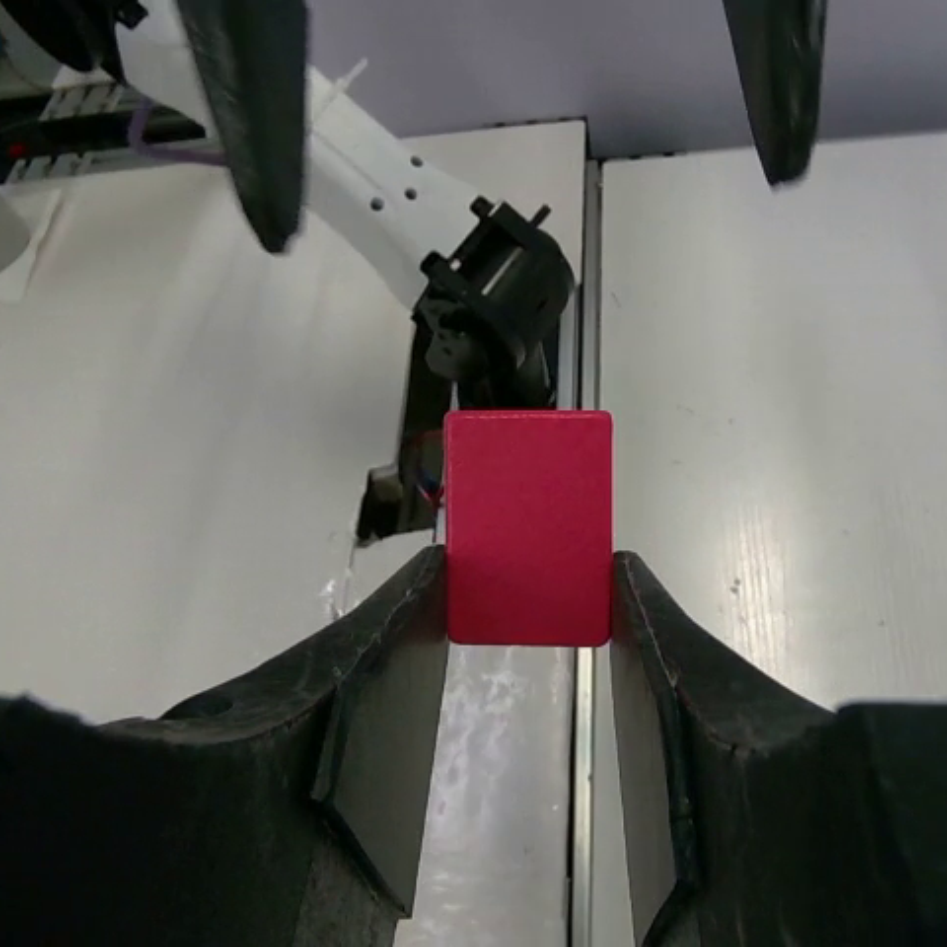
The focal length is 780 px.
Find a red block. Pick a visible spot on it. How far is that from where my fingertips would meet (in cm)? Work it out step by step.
Where the fingertips would meet: pixel (529, 567), depth ≈ 14.9 cm
Red block: pixel (527, 472), depth ≈ 13.7 cm
Forward = object depth - fingertip depth = 13.7 - 14.9 = -1.2 cm
Right of the fingertips ≈ 0.0 cm
Down from the fingertips ≈ -1.8 cm
Total distance = sqrt(forward^2 + right^2 + down^2) = sqrt((-1.2)^2 + 0.0^2 + (-1.8)^2) = 2.2 cm
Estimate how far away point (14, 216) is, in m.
0.71
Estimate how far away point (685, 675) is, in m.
0.09
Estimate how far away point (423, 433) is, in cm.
55.2
